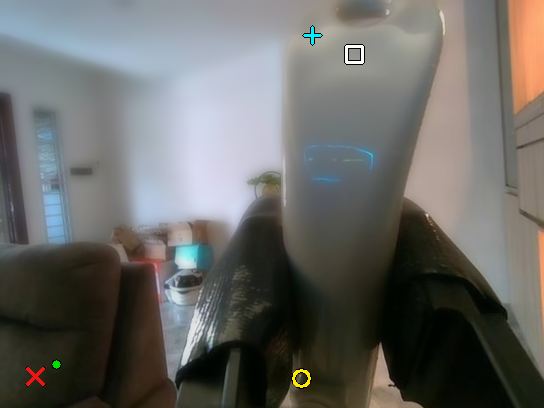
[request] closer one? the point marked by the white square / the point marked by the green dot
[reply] The point marked by the white square
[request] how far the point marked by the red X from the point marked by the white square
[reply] Around 111.1 cm
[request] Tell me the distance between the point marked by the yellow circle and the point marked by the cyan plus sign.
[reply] Around 7.1 cm
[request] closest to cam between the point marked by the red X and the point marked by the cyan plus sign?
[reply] The point marked by the cyan plus sign
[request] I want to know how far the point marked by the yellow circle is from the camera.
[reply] Around 7.5 cm
